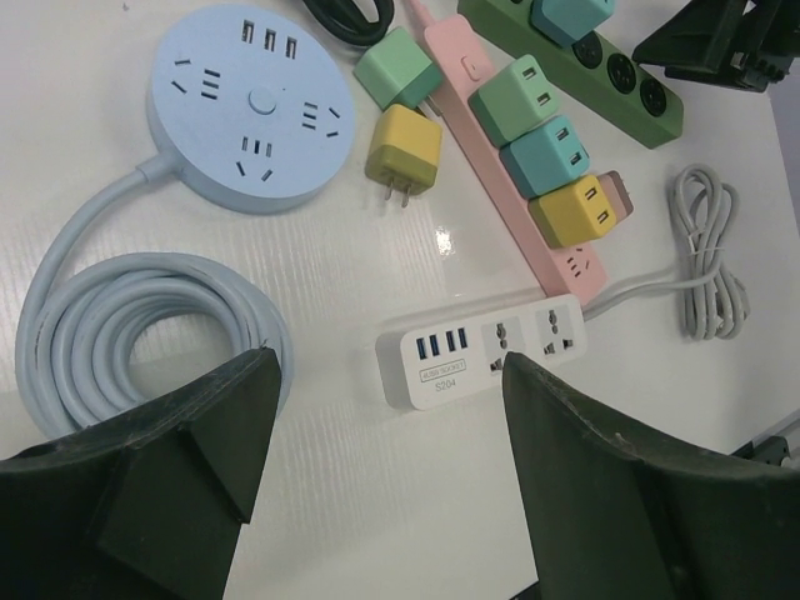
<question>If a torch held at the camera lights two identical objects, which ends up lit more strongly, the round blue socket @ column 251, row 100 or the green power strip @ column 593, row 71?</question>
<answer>the round blue socket</answer>
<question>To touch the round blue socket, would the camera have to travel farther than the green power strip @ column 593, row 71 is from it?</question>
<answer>no</answer>
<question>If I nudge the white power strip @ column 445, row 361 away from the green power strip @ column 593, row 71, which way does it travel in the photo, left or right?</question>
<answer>left</answer>
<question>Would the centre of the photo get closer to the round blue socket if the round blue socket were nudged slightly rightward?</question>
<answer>yes</answer>
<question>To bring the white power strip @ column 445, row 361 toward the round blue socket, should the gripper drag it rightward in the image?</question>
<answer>no</answer>
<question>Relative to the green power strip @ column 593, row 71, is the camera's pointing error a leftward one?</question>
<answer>yes</answer>
